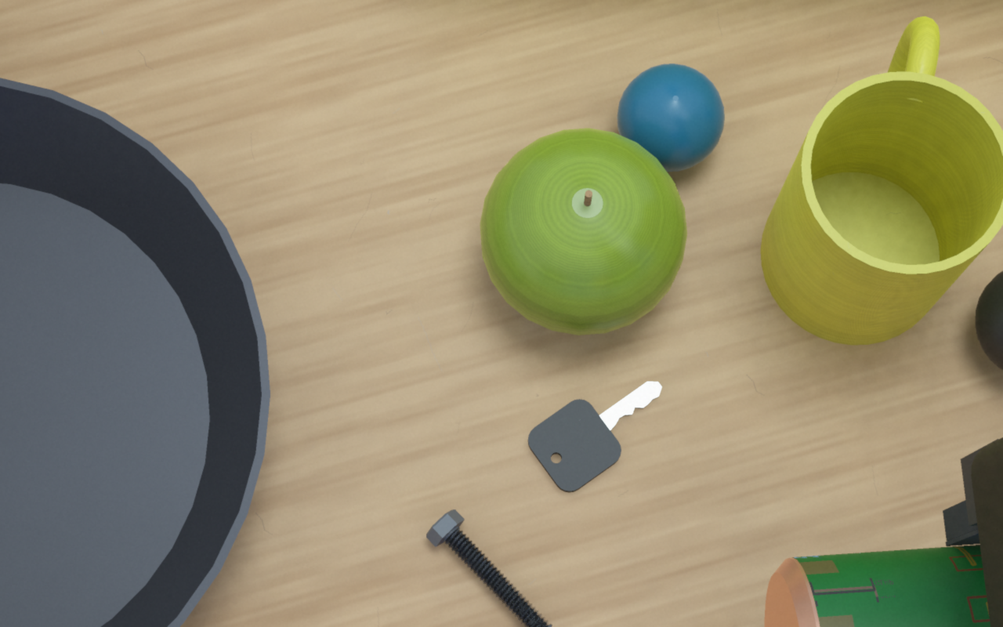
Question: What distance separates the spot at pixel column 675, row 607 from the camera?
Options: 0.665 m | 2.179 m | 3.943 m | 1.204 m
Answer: 0.665 m

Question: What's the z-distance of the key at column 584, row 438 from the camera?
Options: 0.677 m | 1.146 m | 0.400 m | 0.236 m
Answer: 0.677 m

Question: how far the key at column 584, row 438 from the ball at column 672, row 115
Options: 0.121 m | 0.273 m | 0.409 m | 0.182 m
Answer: 0.121 m

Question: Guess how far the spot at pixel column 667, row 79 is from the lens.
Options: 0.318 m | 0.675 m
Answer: 0.675 m

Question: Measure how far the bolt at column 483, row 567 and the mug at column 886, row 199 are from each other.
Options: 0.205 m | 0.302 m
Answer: 0.205 m

